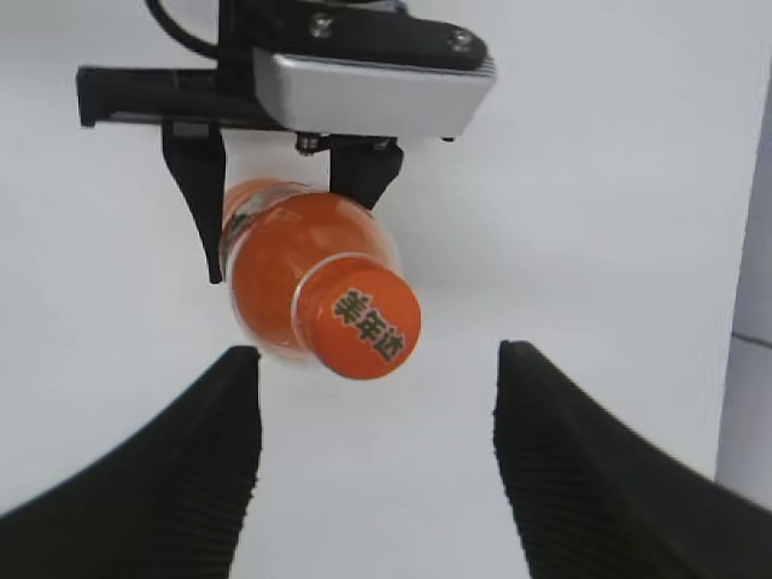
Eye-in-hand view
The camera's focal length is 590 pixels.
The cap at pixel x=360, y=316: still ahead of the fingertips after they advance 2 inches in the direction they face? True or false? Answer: false
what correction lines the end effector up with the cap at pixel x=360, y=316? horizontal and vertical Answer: 0.2 inches left, 0.0 inches up
